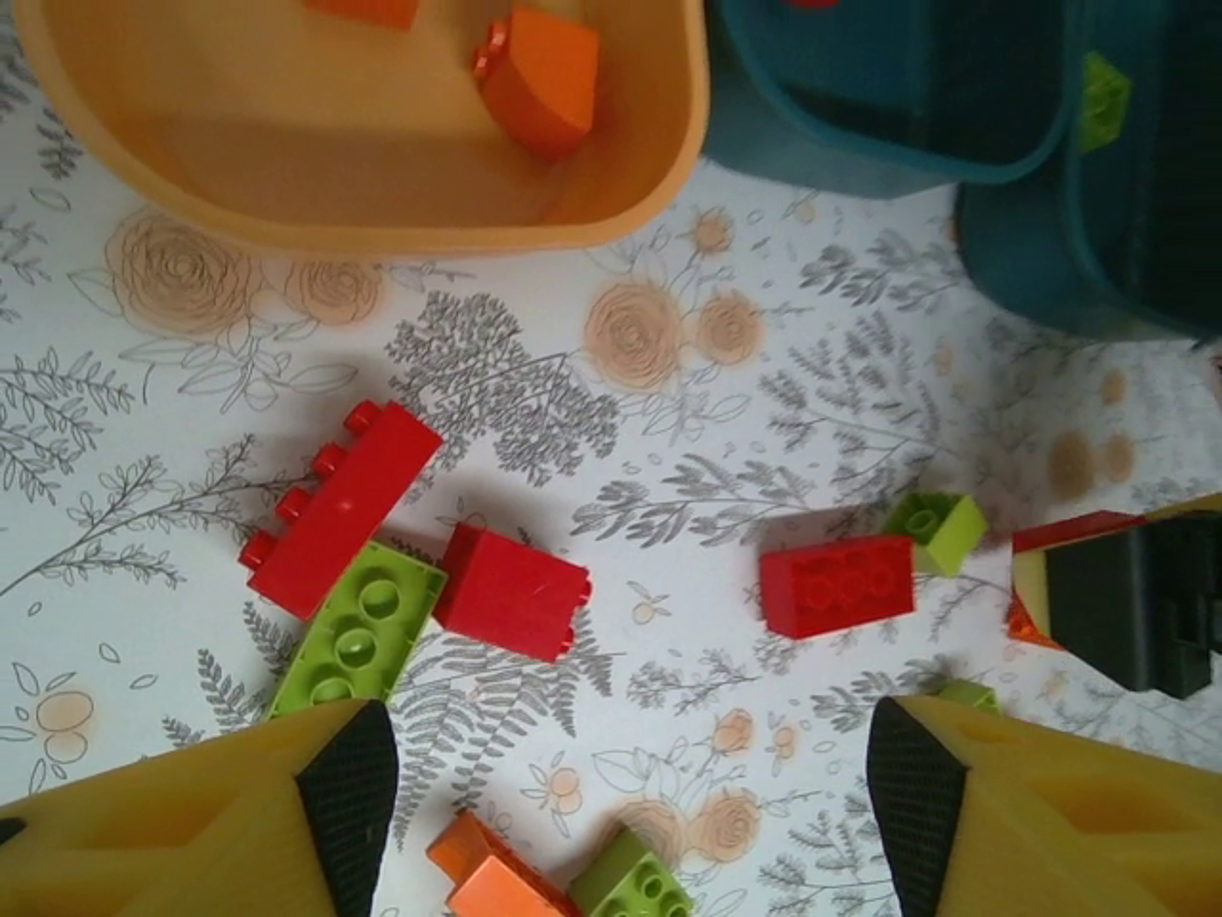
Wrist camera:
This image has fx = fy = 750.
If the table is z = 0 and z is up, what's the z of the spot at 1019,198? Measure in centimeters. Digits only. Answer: 4.2
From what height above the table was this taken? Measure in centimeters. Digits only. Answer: 25.0
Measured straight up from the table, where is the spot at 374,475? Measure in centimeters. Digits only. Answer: 3.1
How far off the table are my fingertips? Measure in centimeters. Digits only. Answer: 16.6
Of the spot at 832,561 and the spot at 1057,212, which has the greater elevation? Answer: spot at 1057,212
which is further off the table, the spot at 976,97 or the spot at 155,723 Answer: spot at 976,97
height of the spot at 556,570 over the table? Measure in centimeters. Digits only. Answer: 3.1
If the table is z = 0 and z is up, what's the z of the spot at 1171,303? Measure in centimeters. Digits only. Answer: 2.3
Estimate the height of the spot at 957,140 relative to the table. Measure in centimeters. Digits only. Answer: 2.2
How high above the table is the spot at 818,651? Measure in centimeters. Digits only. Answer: 0.0
